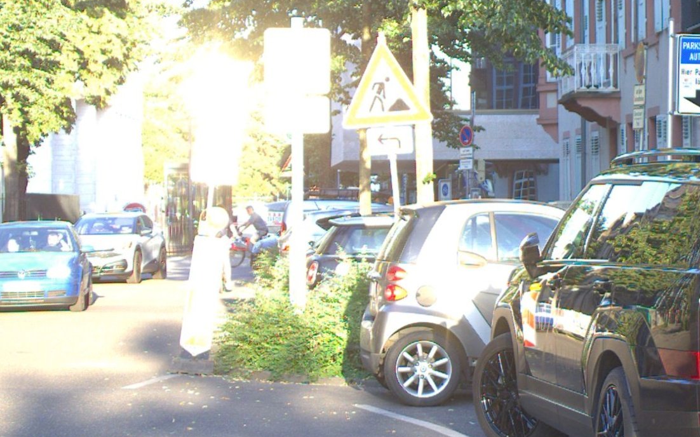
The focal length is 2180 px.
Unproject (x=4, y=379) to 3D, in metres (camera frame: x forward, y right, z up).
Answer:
(19.07, -3.01, -1.40)

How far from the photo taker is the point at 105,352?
76.4ft

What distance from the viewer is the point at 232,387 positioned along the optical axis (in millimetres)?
18476

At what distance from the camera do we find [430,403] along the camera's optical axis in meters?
16.2

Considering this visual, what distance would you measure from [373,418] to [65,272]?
1856 centimetres

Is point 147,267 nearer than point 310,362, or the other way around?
point 310,362

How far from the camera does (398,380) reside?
57.2ft

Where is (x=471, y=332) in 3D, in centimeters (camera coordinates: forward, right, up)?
(1622, 91, -85)

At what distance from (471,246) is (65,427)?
350cm

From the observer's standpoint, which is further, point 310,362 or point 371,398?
point 310,362

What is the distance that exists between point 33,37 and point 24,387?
94.8 ft

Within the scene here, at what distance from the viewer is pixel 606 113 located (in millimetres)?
44843

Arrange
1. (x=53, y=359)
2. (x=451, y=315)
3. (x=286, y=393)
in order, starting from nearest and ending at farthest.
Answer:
(x=451, y=315) → (x=286, y=393) → (x=53, y=359)

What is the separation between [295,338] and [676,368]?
34.1 feet

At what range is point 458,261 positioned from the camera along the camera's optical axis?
53.4 ft

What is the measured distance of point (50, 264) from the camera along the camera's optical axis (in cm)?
3339

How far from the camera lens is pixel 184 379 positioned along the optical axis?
19300mm

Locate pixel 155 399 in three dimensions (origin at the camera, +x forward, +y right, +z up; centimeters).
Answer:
(1689, -150, -139)

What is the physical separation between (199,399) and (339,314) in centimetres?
331

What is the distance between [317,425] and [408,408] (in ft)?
5.48

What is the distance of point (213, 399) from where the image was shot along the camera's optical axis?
1695 centimetres

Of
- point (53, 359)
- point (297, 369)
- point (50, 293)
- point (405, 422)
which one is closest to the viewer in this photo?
point (405, 422)
